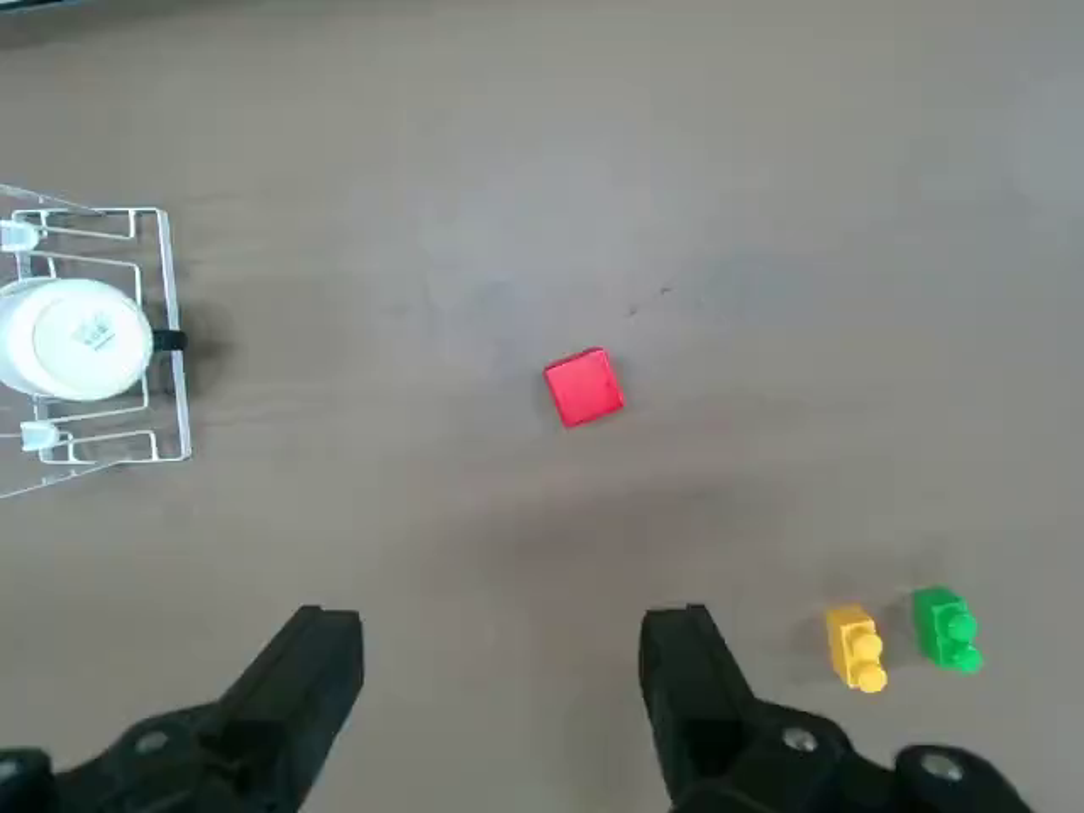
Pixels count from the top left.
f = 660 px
Measured across, the red cube comes to 2.2in.
The maximum extent of the yellow studded block is roughly 3.0in.
The estimated width of the yellow studded block is 1.8in.
